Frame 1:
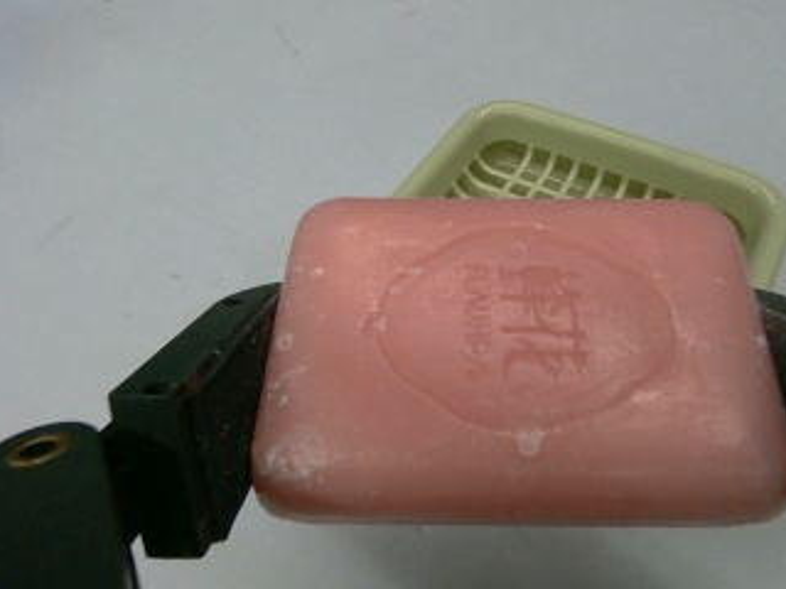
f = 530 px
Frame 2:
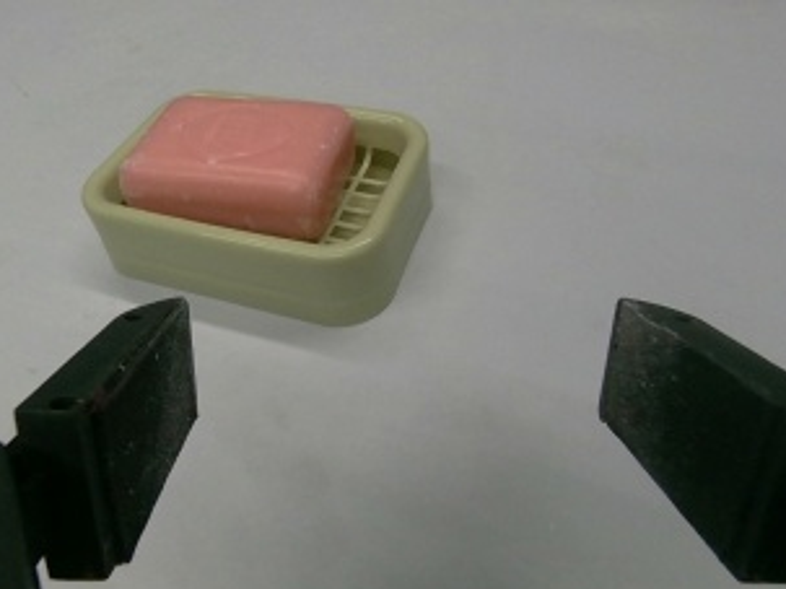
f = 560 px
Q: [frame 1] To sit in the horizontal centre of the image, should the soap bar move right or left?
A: left
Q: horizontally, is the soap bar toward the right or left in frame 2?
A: left
